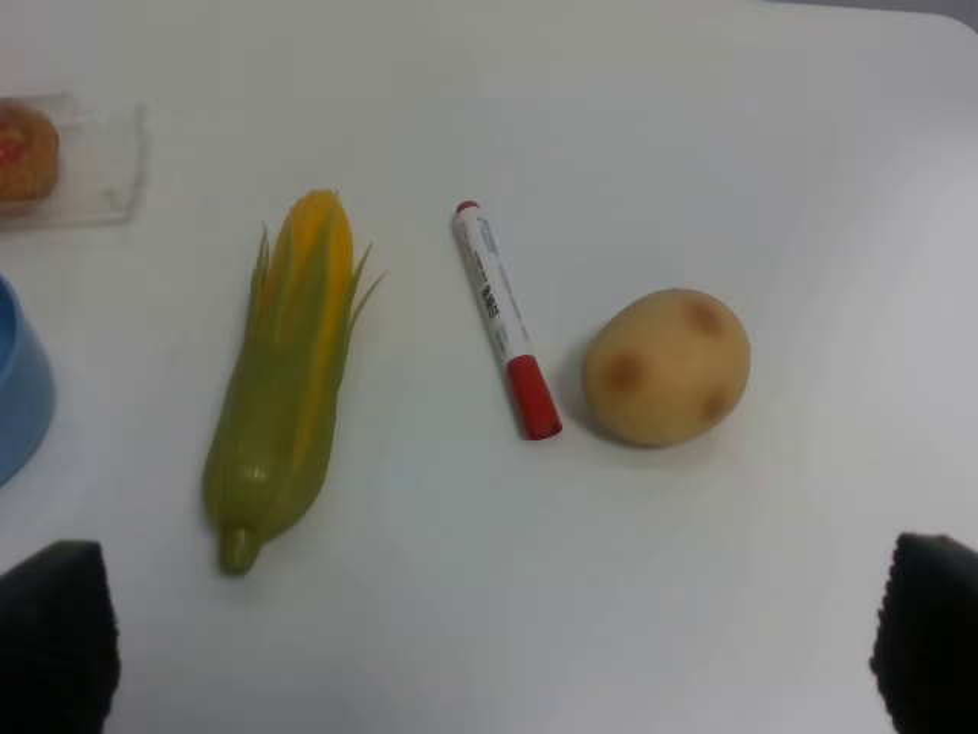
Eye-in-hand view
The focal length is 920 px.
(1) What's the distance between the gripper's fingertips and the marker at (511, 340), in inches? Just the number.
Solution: 12.9
